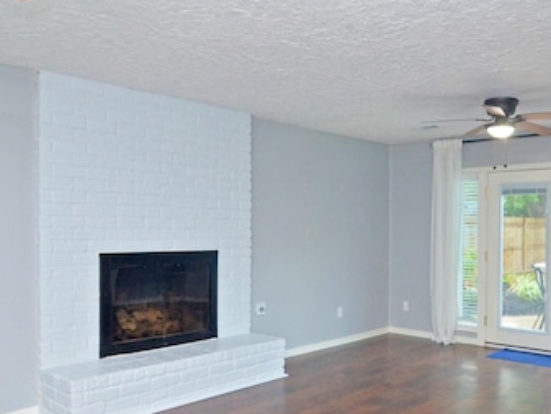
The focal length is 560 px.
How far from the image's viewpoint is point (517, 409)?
4.05 m

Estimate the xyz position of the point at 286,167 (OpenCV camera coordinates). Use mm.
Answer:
(148, -419, 6174)

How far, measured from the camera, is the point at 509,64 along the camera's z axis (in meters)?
3.65

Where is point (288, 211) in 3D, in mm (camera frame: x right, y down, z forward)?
(165, 59, 6185)

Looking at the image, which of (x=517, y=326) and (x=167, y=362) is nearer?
(x=167, y=362)

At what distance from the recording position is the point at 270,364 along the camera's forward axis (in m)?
5.15

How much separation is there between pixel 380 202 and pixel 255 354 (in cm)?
301

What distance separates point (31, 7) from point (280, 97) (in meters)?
2.17

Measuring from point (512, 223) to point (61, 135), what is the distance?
4679 mm

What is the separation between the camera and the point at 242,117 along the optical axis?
5.67m

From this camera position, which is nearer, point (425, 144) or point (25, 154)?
point (25, 154)

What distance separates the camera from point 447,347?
634 centimetres

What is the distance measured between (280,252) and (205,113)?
1665mm

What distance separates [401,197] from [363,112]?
2201 mm

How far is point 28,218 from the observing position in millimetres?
4408

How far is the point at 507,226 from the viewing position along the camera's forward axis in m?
6.24

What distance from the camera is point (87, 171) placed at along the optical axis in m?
4.65

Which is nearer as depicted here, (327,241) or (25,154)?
(25,154)

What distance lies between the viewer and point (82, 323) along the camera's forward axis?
4.58 meters

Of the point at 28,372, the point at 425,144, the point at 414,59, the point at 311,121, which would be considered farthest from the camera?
the point at 425,144

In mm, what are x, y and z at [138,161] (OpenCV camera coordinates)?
(-1115, -373, 4943)

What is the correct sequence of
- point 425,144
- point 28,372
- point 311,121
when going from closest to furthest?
point 28,372, point 311,121, point 425,144

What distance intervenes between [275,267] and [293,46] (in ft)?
9.77
